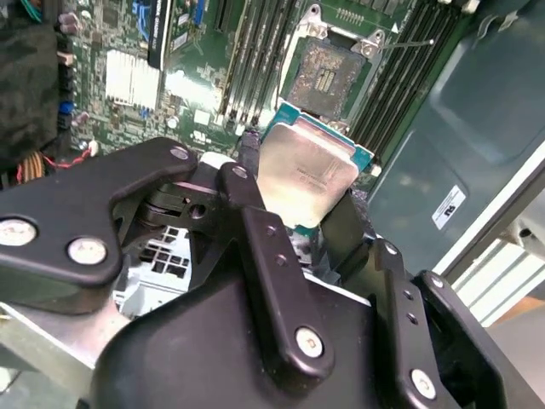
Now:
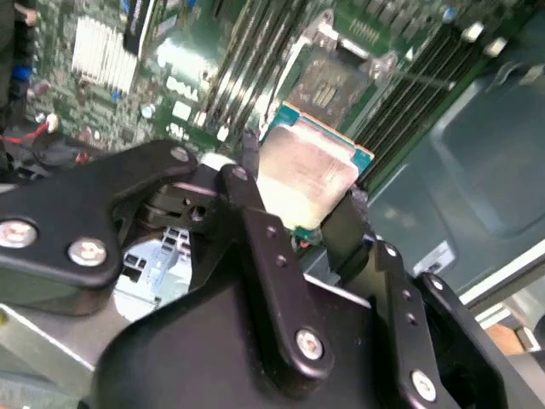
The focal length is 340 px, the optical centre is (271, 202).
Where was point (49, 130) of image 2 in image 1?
[92, 155]
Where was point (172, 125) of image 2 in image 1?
[195, 132]
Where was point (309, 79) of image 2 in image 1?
[309, 68]
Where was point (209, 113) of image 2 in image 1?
[225, 115]
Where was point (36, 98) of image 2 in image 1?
[78, 128]
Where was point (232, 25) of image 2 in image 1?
[234, 32]
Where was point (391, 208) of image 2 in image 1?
[405, 175]
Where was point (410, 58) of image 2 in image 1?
[396, 32]
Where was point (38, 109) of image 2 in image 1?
[81, 138]
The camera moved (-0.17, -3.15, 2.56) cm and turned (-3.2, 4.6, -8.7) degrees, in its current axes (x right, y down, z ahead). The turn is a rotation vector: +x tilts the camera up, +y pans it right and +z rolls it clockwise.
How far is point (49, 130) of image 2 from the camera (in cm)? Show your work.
Same point in image 1: (92, 155)
Lens distortion: small
Corrected for the turn = (92, 155) rotated by (3.2, -4.6, 8.7) degrees = (65, 102)
Disparity in y = 102 − 130 = -28 px
Pixels from centre = 102 − 202 = -100 px
Depth = (focal length × move down − pixels from centre × move ahead) / disparity = (340 × (-3.15) − (-100) × 2.56) / (-28) = (-1071 − (-256)) / (-28) = -815 / (-28) = 29.1 cm
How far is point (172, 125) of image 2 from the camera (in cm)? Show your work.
Same point in image 1: (195, 132)
Lens distortion: small
Corrected for the turn = (195, 132) rotated by (3.2, -4.6, 8.7) degrees = (178, 97)
Disparity in y = 97 − 125 = -28 px
Pixels from centre = 97 − 202 = -105 px
Depth = (focal length × move down − pixels from centre × move ahead) / disparity = (340 × (-3.15) − (-105) × 2.56) / (-28) = (-1071 − (-268.8)) / (-28) = -802.2 / (-28) = 28.7 cm
